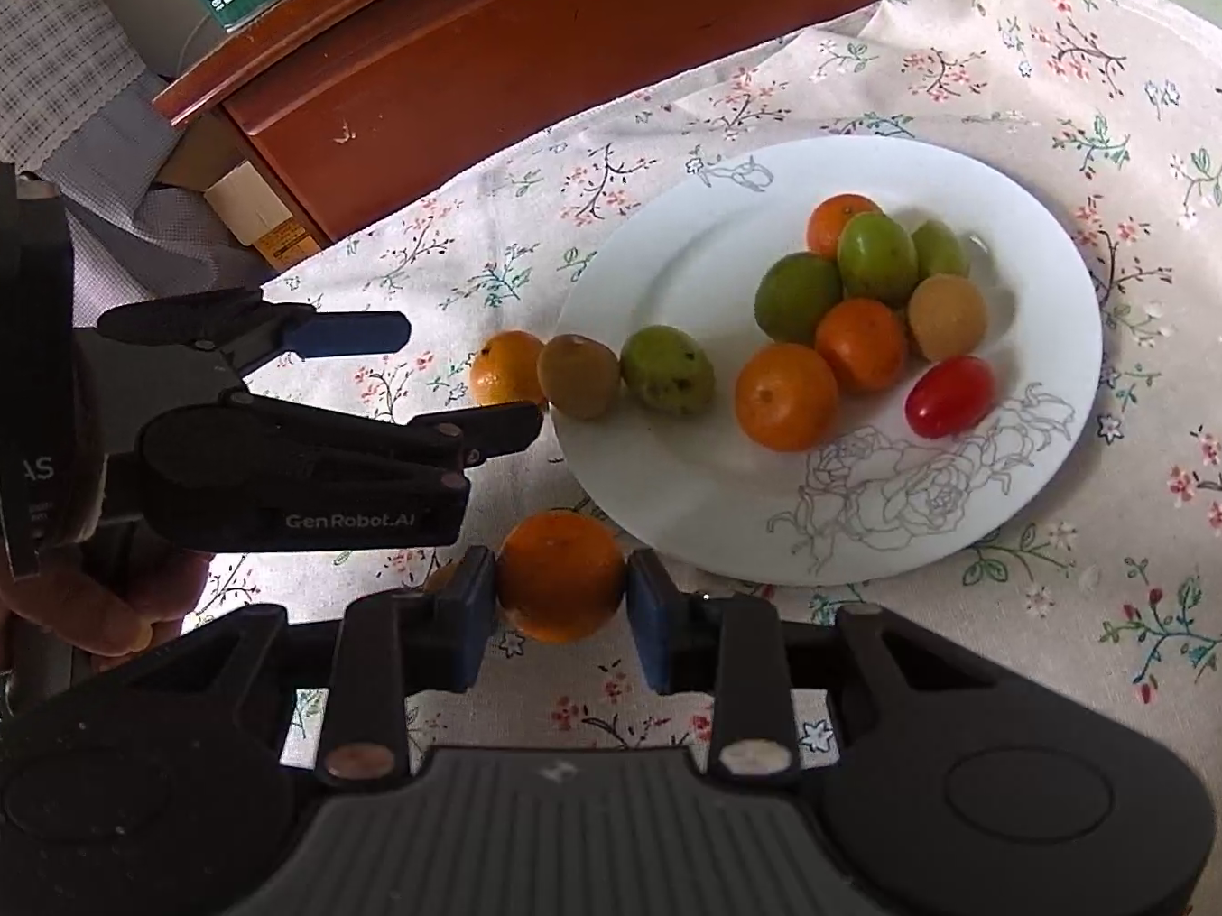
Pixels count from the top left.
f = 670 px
If you packed items into a bag while scanning the picture left to right, would the red tomato near (954, 395) go in after the green fruit near (668, 374)?
Options: yes | no
=> yes
Along the image's horizontal, which way should someone push the red tomato near (954, 395) to move it toward the green fruit near (668, 374), left or right?
Options: left | right
=> left
Suppose the image is mirrored so that its top and bottom trade places. Is the plate near (884, 501) then on the right or left side?
Options: left | right
=> right
